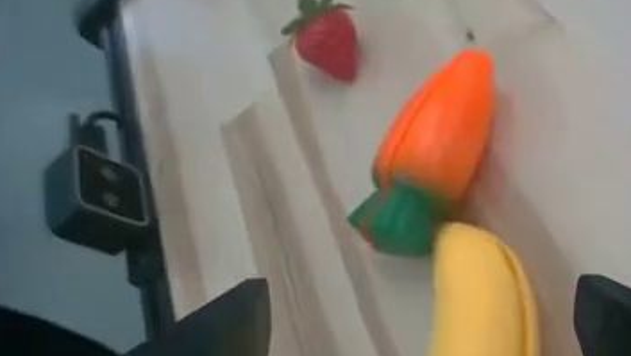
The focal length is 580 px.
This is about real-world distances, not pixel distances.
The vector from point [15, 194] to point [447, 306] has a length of 84.4 inches.
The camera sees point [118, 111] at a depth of 15.9 inches.
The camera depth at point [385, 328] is 9.3 inches.
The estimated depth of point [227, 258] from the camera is 11.8 inches.
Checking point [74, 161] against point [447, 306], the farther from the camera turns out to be point [74, 161].
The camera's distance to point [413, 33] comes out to 11.4 inches.
